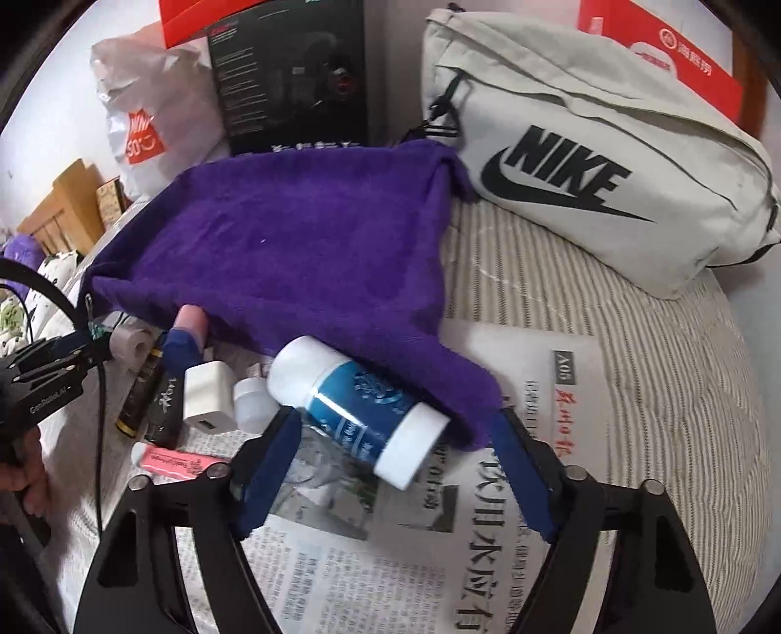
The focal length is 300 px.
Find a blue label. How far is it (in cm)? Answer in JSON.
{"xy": [356, 408], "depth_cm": 10.8}
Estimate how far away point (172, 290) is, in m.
0.142
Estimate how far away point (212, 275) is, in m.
0.196
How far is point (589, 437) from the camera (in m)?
0.123
